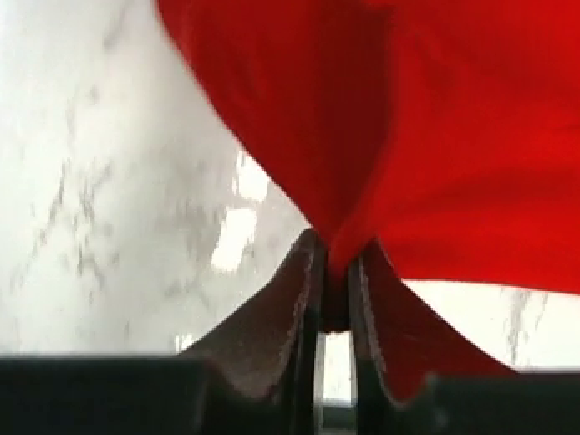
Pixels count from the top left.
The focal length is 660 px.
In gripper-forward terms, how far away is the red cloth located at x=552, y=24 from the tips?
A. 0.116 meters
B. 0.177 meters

A

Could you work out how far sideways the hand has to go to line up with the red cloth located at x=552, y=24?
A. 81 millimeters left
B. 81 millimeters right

B

